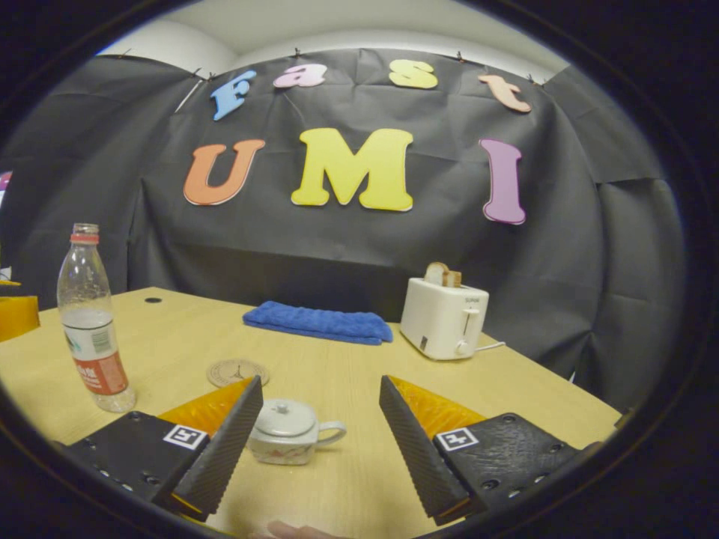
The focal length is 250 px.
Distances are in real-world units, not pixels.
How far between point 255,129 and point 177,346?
35.22 inches

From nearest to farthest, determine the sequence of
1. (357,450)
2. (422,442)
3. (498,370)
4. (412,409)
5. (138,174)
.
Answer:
(422,442) < (412,409) < (357,450) < (498,370) < (138,174)

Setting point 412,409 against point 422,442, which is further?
point 412,409

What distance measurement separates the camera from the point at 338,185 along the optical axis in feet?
2.351

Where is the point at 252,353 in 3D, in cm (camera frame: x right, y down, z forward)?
(-18.9, 16.9, 38.7)

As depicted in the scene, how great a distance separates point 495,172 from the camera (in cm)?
63.9

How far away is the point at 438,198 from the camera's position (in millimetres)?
679

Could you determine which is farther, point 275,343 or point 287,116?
point 287,116

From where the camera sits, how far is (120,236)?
68.9cm

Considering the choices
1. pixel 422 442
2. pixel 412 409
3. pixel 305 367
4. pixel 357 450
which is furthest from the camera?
pixel 305 367

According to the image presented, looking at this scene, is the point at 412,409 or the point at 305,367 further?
the point at 305,367

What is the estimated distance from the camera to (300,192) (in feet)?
2.401

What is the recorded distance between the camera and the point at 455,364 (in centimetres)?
45.3

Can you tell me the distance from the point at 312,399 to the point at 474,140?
90.4cm

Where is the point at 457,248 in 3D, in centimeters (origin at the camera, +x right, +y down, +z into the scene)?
(28.8, -7.3, 68.8)

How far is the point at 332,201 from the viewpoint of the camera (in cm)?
72.2

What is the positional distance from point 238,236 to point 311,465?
0.756m

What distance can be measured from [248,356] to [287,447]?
0.923 feet

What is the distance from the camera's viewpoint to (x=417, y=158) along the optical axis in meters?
0.684

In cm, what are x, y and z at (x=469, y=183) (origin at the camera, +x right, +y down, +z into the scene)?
(34.1, -29.7, 66.0)

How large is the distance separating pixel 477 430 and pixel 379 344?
48.3 cm

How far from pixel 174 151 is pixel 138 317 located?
0.870 m

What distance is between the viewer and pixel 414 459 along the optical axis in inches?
2.70
